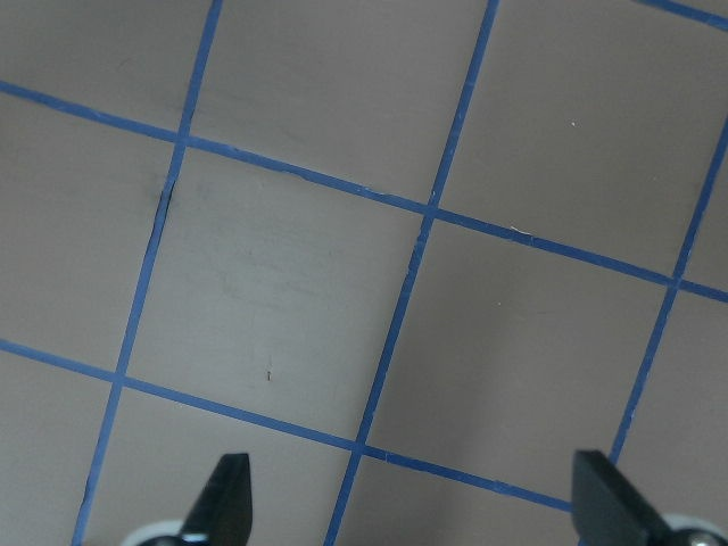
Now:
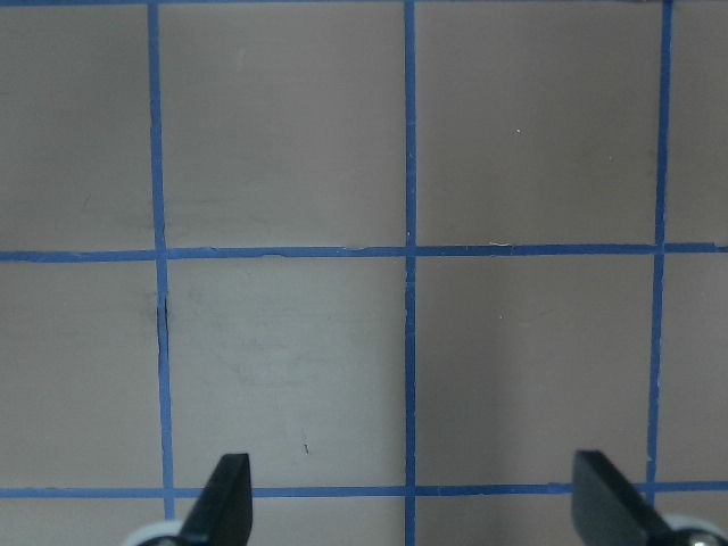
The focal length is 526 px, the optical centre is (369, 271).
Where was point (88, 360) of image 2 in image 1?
[77, 222]
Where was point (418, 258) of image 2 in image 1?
[435, 221]
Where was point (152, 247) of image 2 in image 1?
[175, 129]
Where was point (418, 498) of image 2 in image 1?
[363, 458]
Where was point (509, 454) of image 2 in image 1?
[465, 440]
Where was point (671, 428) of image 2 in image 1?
[631, 462]
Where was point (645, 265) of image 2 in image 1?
[656, 295]
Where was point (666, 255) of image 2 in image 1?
[679, 291]
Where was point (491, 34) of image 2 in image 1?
[576, 20]
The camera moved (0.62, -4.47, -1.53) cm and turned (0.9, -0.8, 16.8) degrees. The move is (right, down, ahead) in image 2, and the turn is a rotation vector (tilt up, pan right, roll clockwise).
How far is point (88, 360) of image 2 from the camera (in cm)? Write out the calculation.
Match in image 1: (77, 222)
Lens distortion: small
Without the rotation = (77, 222) rotated by (-0.9, 0.8, -16.8) degrees = (86, 315)
Shift in y = 315 - 360 = -45 px
Pixels from centre = 315 - 271 = 44 px
Depth = (focal length * move down - pixels from centre * move ahead) / shift = (526 * (-4.47) - 44 * (-1.53)) / (-45) = (-2351.22 - (-67.32)) / (-45) = -2283.9 / (-45) = 50.8 cm
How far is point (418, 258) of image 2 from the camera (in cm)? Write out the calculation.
Match in image 1: (435, 221)
Lens distortion: small
Without the rotation = (435, 221) rotated by (-0.9, 0.8, -16.8) degrees = (426, 211)
Shift in y = 211 - 258 = -47 px
Pixels from centre = 211 - 271 = -60 px
Depth = (focal length * move down - pixels from centre * move ahead) / shift = (526 * (-4.47) - (-60) * (-1.53)) / (-47) = (-2351.22 - 91.8) / (-47) = -2443.02 / (-47) = 52.0 cm
